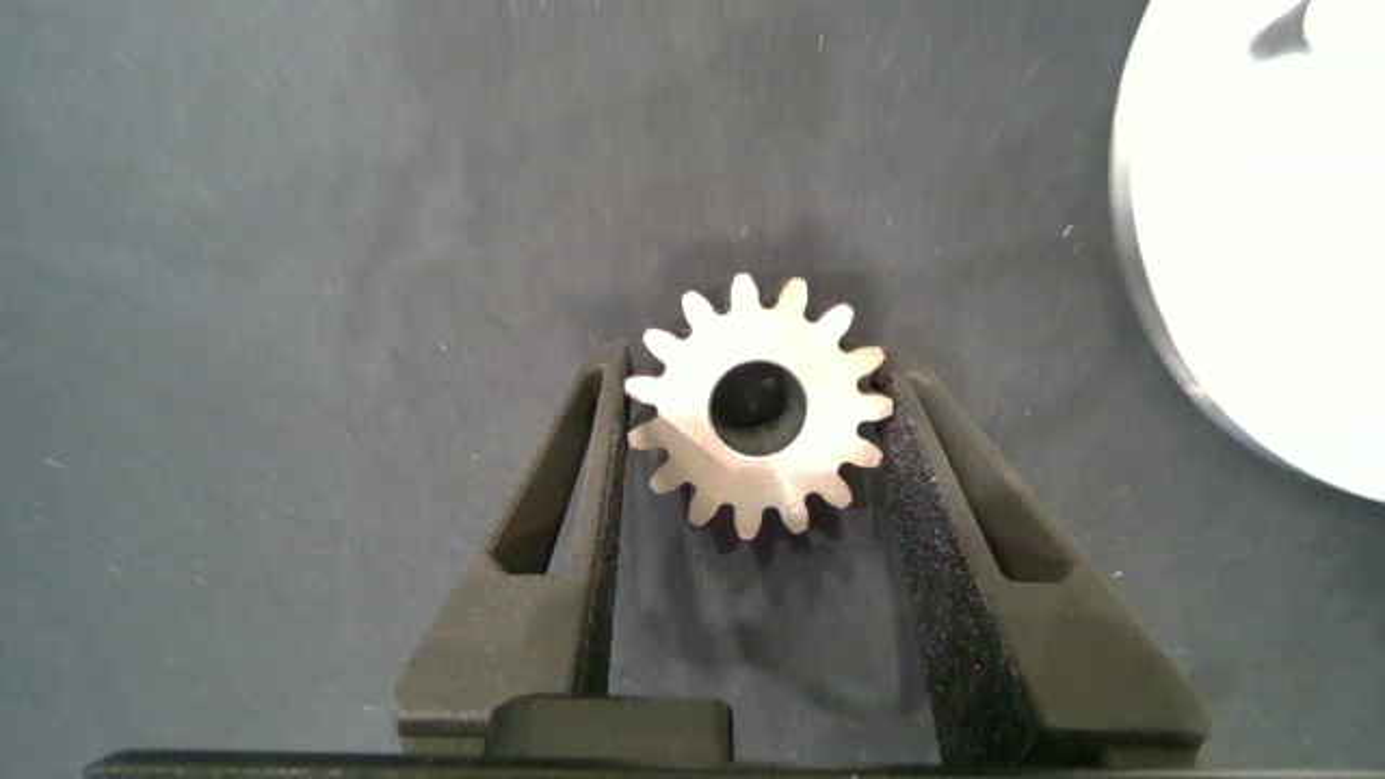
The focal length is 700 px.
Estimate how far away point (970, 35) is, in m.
0.130
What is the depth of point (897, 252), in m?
0.135
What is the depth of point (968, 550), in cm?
8.0
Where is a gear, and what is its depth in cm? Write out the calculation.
Location: (806, 403)
Endpoints: (693, 483), (841, 305)
Apparent span = sqrt((841 - 693)^2 + (483 - 305)^2) = 231 px
True span ≈ 3.8 cm
Depth = focal length * true span / apparent span = 700 * 3.8 / 231 = 11.5 cm
